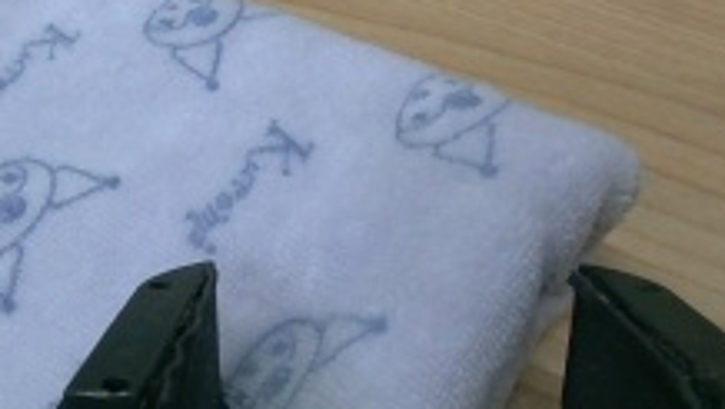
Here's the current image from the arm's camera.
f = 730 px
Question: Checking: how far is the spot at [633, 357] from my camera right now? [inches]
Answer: 3.1 in

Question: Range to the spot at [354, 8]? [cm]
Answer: 17.4 cm

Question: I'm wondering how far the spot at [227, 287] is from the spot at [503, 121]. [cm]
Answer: 4.8 cm

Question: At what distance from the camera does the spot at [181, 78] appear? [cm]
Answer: 13.3 cm

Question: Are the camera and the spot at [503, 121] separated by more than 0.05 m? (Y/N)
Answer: Y

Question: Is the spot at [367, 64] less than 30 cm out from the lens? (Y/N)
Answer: Y

